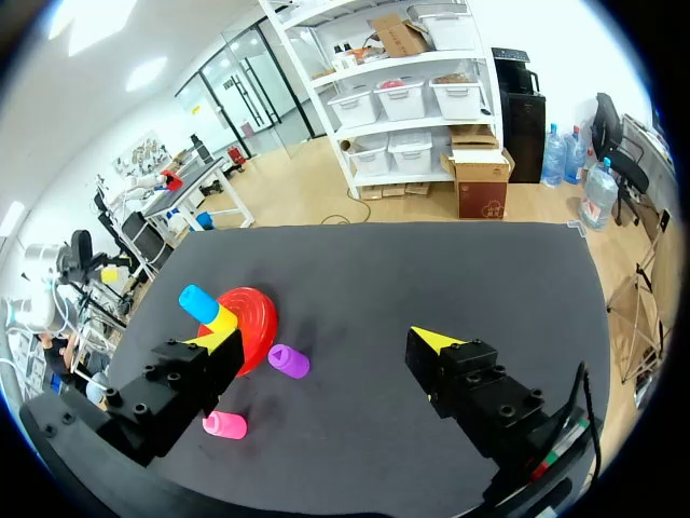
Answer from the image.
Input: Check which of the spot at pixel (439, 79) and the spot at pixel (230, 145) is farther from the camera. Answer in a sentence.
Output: Of the spot at pixel (439, 79) and the spot at pixel (230, 145), the one with the larger depth is the spot at pixel (230, 145).
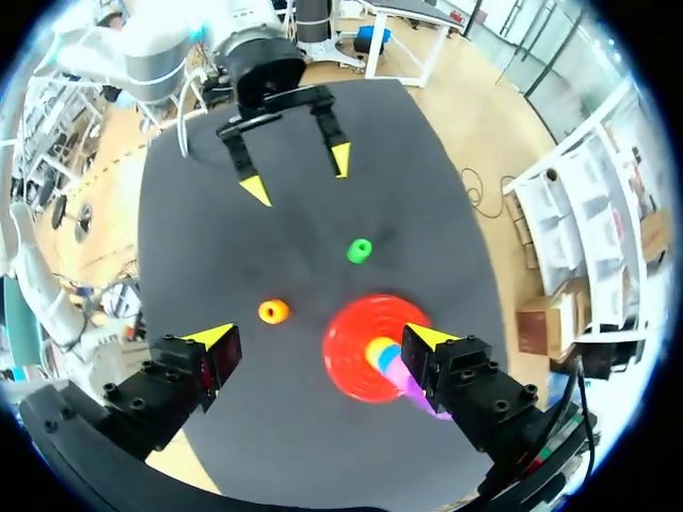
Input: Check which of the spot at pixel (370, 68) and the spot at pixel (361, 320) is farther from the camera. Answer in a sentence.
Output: Of the spot at pixel (370, 68) and the spot at pixel (361, 320), the one with the larger depth is the spot at pixel (370, 68).
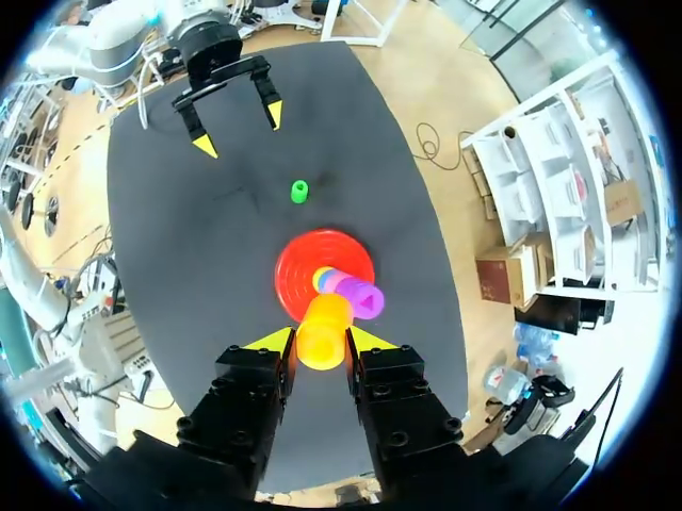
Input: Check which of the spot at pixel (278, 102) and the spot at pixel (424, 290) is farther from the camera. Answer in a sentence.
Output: Of the spot at pixel (278, 102) and the spot at pixel (424, 290), the one with the larger depth is the spot at pixel (424, 290).
